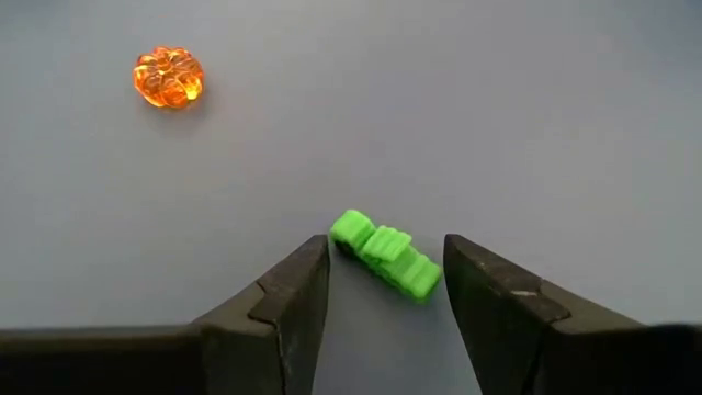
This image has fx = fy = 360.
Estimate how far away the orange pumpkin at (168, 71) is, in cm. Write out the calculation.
Real span ≈ 2.2 cm
Edge pixels: (168, 47), (168, 108)
Span in pixels = 108 − 47 = 61 px
Distance from the camera = focal length × real span ÷ span in pixels = 360 × 2.2 ÷ 61 = 13.0 cm
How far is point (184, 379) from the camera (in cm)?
3.6
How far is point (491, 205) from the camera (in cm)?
12.1
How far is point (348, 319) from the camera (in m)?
0.099
